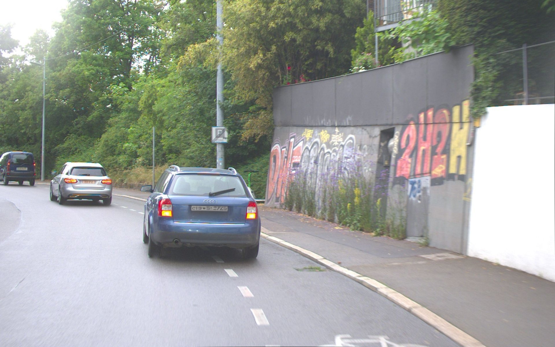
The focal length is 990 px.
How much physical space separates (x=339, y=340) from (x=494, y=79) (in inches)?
291

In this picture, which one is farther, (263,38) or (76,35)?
(76,35)

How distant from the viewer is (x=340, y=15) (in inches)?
1176

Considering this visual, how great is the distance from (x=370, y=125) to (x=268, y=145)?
15510 mm

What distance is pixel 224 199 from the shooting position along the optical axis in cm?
1444

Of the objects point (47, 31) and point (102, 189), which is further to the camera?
point (47, 31)

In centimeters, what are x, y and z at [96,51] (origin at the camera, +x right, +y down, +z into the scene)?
(-1040, -687, 5760)

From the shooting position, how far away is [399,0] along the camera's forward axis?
26.3m

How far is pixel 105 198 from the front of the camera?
33.4 meters

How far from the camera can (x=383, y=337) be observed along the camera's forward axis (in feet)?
28.8

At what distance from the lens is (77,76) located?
61.8 m

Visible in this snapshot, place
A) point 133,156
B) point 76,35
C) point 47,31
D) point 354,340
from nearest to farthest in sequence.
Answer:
point 354,340 < point 133,156 < point 76,35 < point 47,31

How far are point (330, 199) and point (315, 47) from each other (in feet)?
22.9

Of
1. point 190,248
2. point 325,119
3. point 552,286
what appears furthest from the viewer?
point 325,119

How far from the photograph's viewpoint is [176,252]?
47.5 ft

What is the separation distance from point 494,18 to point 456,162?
8.15 feet

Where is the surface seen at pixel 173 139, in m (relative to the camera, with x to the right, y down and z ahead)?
(-4.73, -1.40, 45.81)

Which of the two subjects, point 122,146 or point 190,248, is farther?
point 122,146

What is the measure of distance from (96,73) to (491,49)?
143 ft

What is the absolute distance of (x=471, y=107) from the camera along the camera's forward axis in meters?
15.6

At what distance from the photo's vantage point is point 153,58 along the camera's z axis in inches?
2336

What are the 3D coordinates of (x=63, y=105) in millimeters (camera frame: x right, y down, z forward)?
(-13857, -4202, 64737)

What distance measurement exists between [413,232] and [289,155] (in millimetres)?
11804
